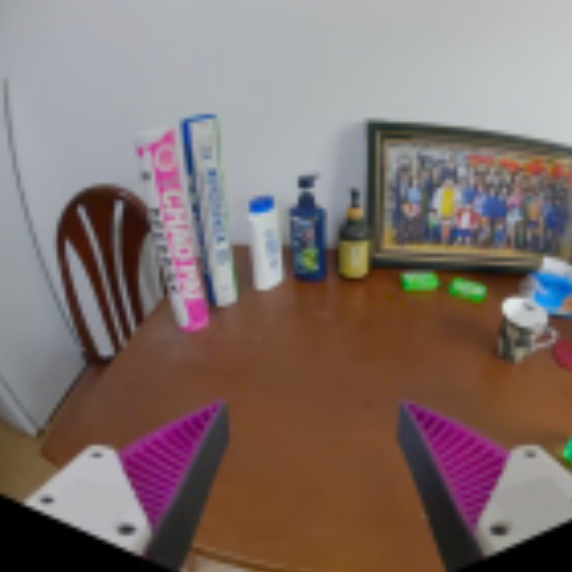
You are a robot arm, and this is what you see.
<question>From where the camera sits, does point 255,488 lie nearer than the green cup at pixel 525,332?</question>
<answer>yes</answer>
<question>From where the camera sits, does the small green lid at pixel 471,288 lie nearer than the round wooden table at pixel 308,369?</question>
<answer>no</answer>
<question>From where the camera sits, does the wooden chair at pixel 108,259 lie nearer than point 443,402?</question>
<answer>no</answer>
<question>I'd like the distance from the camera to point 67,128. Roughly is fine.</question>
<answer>approximately 93 cm</answer>
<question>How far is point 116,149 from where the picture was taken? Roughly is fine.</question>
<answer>approximately 94 cm</answer>
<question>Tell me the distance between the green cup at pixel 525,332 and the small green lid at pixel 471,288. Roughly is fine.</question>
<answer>approximately 23 cm</answer>
